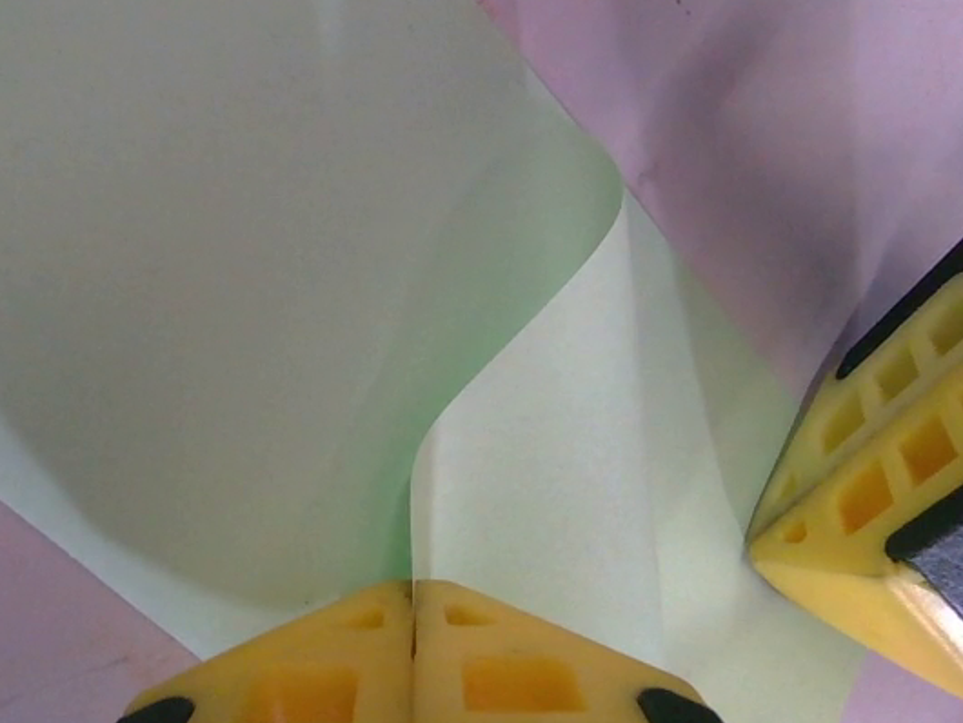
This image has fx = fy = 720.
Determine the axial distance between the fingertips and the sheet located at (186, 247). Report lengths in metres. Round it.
0.02
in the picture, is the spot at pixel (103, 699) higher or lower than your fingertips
lower
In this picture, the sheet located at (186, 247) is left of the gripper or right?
left
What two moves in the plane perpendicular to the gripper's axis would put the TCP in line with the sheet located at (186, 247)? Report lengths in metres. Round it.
left 0.03, up 0.04
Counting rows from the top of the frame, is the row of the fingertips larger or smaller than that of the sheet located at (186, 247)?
larger
